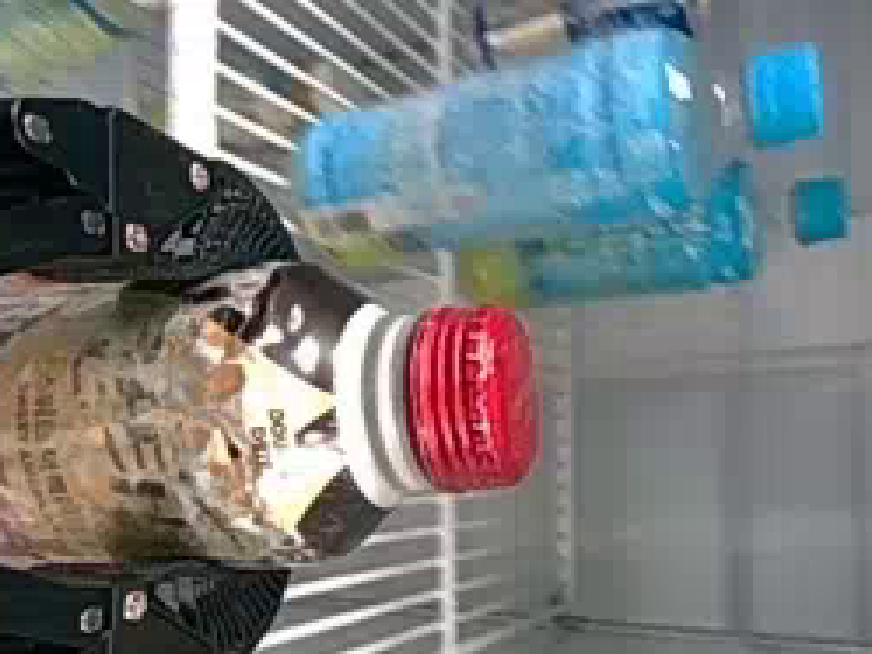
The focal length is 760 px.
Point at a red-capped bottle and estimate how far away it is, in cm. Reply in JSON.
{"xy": [155, 424], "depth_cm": 14.3}
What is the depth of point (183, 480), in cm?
14.4
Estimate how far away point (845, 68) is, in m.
0.506
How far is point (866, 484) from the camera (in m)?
0.486
